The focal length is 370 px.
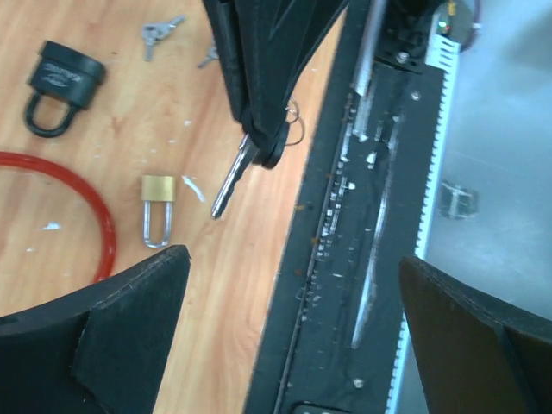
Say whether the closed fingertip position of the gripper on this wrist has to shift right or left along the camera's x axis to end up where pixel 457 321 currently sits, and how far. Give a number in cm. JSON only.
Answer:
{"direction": "right", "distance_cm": 4.0}

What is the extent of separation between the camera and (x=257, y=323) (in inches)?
15.36

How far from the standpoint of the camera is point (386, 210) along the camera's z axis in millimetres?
436

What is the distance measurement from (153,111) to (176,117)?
2.3cm

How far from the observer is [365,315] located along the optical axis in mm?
412

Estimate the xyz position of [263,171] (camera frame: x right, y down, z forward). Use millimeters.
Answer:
(-13, -40, 415)

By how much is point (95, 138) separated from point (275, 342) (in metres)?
0.282

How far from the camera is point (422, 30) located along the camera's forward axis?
1.577 feet

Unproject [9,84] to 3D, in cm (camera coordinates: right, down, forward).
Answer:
(-26.1, -12.0, 37.5)

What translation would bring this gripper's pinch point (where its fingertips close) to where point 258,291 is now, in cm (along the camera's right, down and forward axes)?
(-2.5, 6.9, 24.6)

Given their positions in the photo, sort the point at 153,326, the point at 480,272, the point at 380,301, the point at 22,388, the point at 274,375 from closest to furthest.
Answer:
the point at 22,388
the point at 153,326
the point at 274,375
the point at 380,301
the point at 480,272

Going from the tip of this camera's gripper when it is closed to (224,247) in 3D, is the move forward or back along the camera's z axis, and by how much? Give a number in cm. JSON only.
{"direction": "forward", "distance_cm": 24.6}

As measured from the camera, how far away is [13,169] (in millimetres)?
365

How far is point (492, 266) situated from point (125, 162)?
45.0 centimetres

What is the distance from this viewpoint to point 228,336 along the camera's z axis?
0.383 metres

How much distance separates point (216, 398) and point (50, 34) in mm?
406

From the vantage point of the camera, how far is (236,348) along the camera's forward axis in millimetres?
383

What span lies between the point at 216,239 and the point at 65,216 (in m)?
0.147

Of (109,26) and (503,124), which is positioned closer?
(109,26)

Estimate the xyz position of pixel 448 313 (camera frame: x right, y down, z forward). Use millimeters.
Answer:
(47, 29, 98)

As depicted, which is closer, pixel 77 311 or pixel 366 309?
pixel 77 311

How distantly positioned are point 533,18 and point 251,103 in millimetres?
604

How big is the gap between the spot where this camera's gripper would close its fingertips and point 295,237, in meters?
0.272

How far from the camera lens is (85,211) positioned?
1.222 feet

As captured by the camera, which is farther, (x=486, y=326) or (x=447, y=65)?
(x=447, y=65)

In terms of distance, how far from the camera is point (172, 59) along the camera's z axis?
1.354ft

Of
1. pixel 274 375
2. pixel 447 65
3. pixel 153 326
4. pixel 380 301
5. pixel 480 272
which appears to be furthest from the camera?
pixel 447 65
